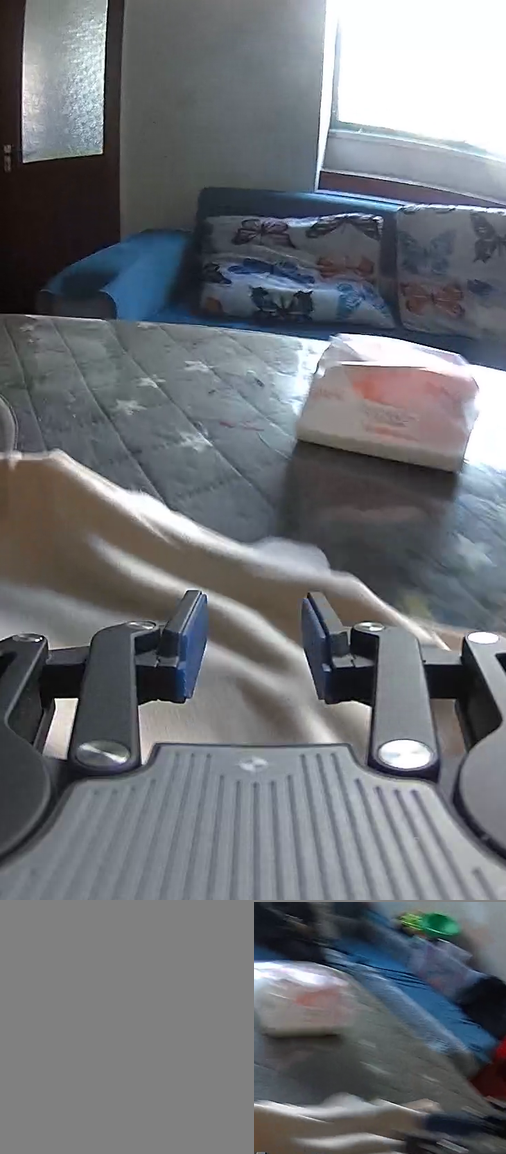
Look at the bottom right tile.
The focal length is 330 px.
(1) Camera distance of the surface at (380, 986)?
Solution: Approximately 1.74 meters
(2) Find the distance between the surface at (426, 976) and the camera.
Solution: Approximately 2.11 meters
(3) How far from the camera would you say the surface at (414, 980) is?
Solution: Approximately 1.94 meters
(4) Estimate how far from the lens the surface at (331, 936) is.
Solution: Approximately 1.77 meters
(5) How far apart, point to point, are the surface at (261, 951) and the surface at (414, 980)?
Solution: Approximately 0.90 meters
